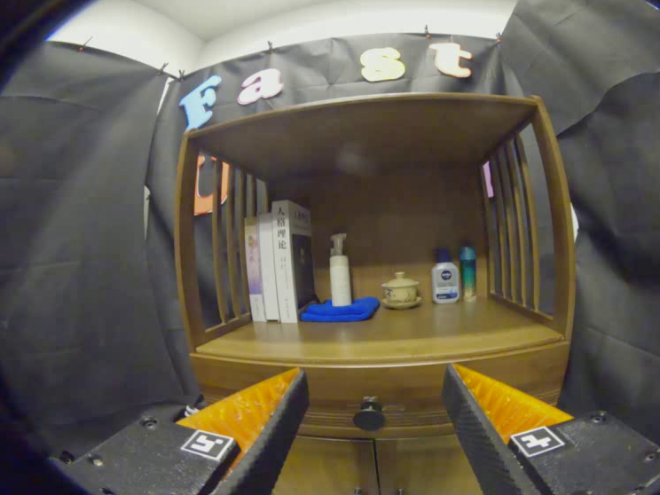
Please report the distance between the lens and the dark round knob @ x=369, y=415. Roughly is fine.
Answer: ~27 cm
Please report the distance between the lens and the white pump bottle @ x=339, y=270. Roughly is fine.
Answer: ~64 cm
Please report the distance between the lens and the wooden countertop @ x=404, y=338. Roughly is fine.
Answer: ~39 cm
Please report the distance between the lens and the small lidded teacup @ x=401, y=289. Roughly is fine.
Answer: ~58 cm
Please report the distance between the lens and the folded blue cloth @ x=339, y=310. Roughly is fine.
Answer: ~54 cm
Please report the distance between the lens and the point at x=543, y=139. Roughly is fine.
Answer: ~29 cm
